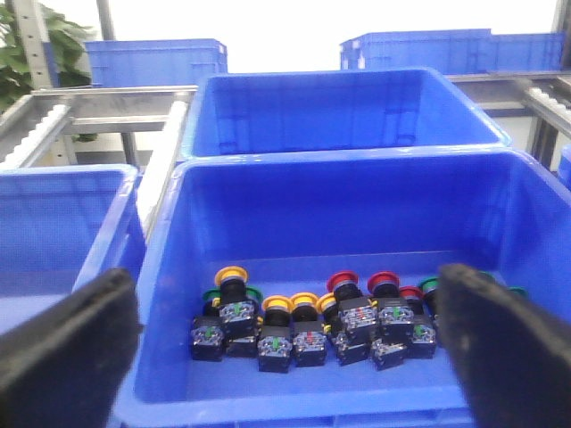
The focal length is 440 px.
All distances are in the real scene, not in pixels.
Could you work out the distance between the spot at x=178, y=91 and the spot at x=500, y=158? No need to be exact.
That's roughly 867 millimeters.

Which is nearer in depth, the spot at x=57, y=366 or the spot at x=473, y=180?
The spot at x=57, y=366 is nearer the lens.

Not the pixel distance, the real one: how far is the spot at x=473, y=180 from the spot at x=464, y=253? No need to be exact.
That's roughly 118 millimeters.

